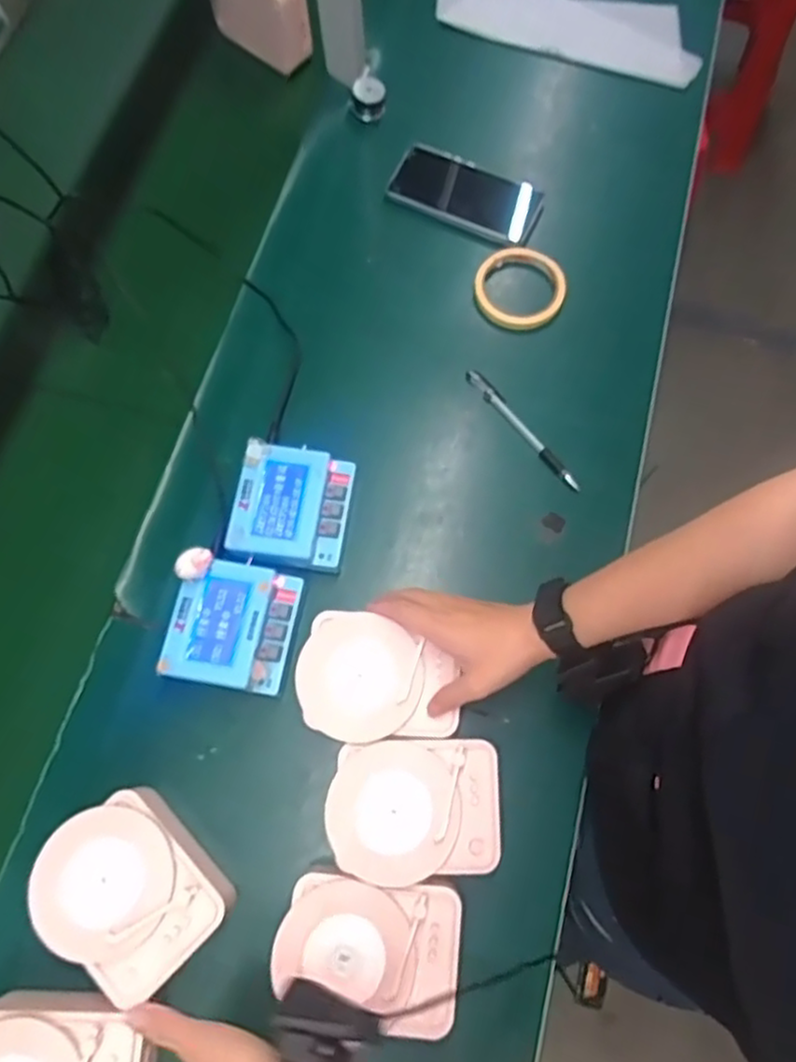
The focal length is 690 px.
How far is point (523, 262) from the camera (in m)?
0.725
